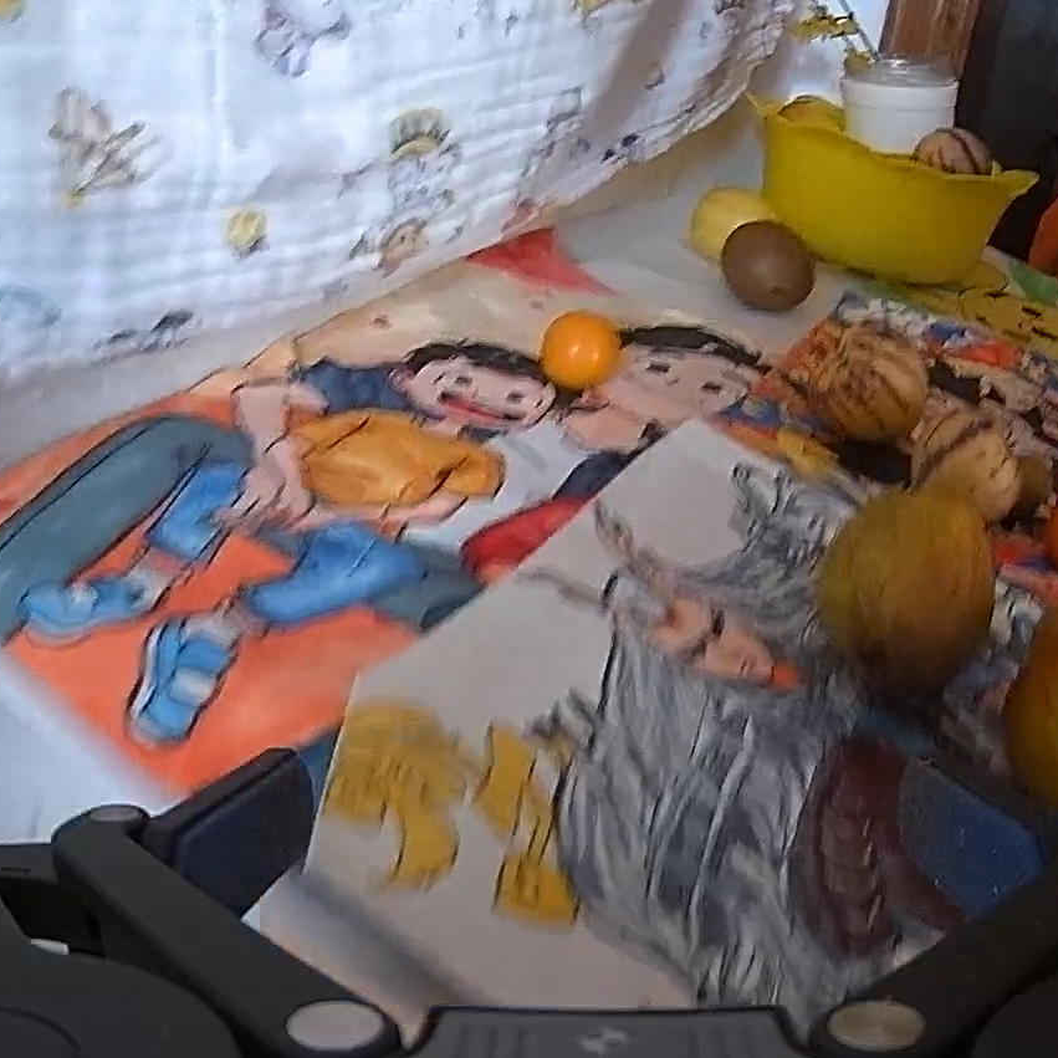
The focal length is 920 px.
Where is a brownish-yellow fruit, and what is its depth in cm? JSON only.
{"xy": [905, 577], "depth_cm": 24.2}
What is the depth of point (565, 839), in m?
0.188
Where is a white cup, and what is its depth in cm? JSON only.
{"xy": [898, 101], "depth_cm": 54.9}
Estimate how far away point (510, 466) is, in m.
0.333
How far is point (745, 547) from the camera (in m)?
0.307
